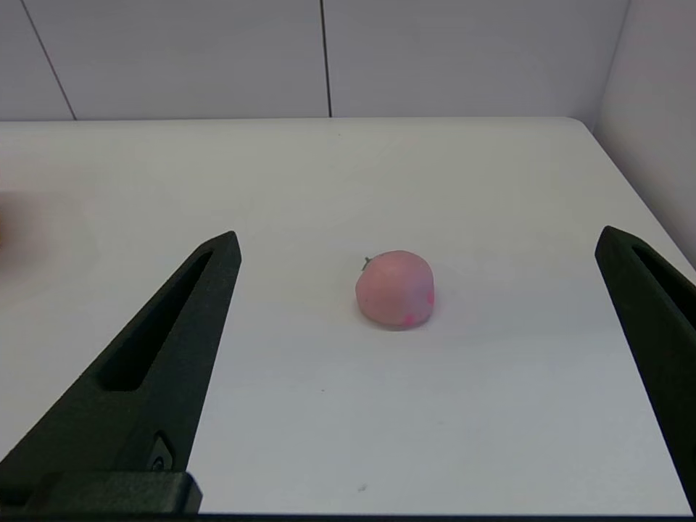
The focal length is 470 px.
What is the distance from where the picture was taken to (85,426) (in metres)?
0.070

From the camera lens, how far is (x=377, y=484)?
0.889ft

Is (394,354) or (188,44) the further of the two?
(188,44)

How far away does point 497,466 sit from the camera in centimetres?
27.2

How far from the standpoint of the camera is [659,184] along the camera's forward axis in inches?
19.80

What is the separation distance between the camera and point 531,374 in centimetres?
31.9

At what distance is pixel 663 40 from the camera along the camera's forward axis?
489 mm

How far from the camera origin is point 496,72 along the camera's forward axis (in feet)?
2.064

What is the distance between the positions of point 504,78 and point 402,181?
24.3cm

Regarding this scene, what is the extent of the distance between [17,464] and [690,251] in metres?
0.547

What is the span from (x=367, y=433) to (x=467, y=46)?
1.725 feet

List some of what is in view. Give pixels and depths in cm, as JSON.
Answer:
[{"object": "peach", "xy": [395, 288], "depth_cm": 33.6}]

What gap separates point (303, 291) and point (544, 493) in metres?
0.234

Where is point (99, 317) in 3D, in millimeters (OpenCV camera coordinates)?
(-206, 47, 401)

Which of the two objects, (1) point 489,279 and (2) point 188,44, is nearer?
(1) point 489,279

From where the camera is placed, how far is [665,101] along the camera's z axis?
19.23 inches

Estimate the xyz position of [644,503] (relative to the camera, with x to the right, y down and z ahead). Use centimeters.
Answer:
(16.4, 13.4, 24.8)

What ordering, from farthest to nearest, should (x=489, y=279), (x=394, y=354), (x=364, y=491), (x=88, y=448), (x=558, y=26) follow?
(x=558, y=26) > (x=489, y=279) > (x=394, y=354) > (x=364, y=491) > (x=88, y=448)
